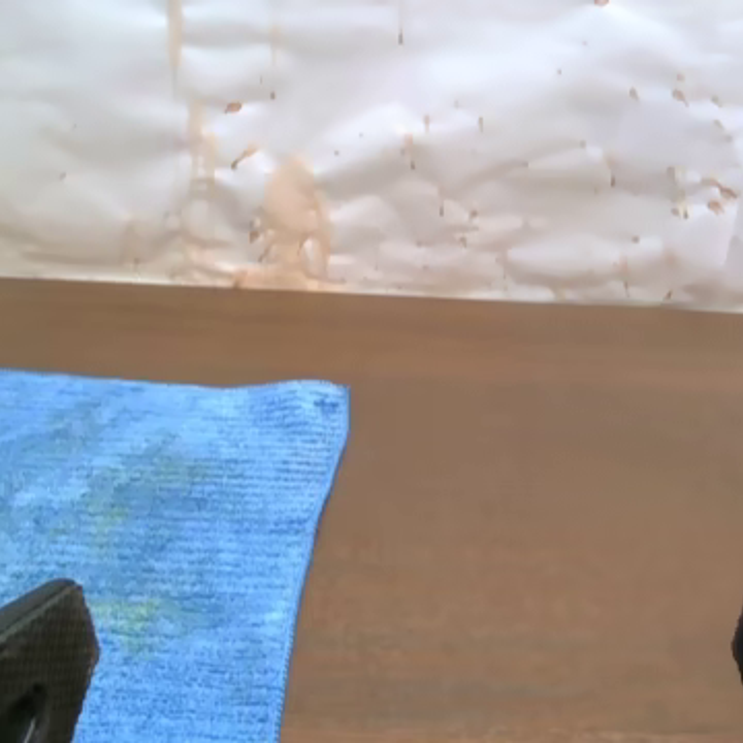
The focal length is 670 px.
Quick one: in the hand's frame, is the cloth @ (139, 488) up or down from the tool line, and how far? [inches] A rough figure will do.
down: 6 inches
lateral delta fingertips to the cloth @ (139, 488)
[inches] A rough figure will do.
left: 6 inches
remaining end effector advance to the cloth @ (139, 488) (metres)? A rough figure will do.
0.23 metres
